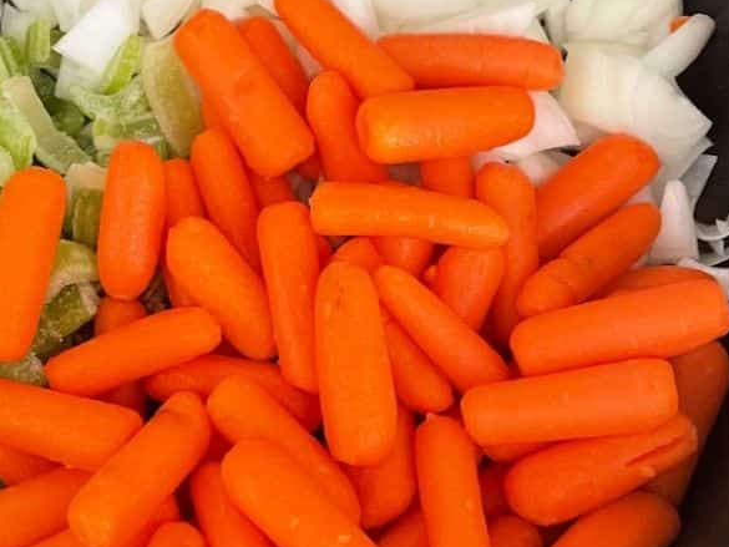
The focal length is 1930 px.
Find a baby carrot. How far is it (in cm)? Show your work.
Position in the image: (623, 328)
Endpoints: (511, 348), (728, 307)
Size in the image = sqrt((728 - 511)**2 + (348 - 307)**2) = 221 px
True size ~ 5.7 cm
Distance = focal length * true size / size in the image = 1930 * 5.7 / 221 = 49.8 cm
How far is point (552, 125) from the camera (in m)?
0.547
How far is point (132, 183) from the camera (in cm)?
52.2
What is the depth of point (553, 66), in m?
0.539
